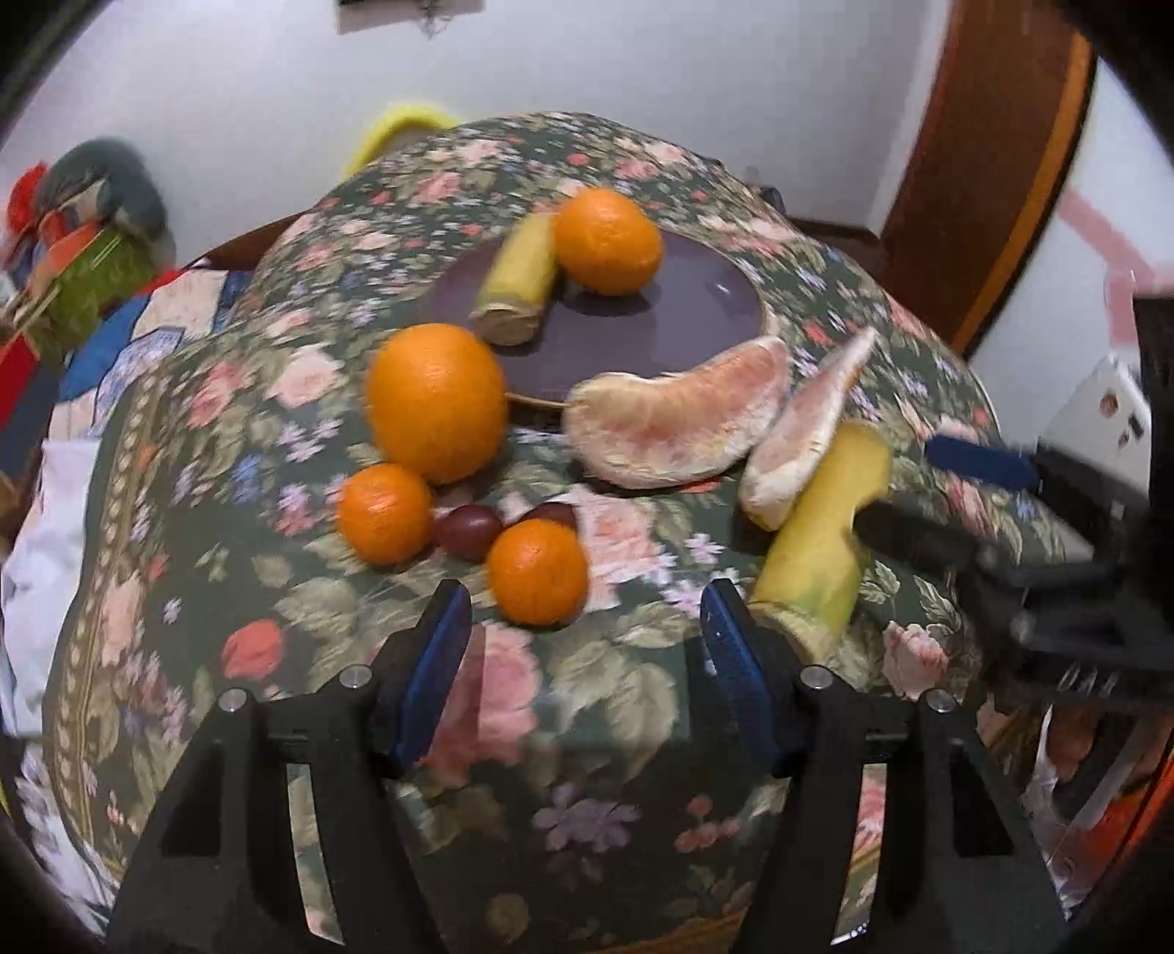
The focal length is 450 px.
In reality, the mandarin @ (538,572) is 33 millimetres wide.
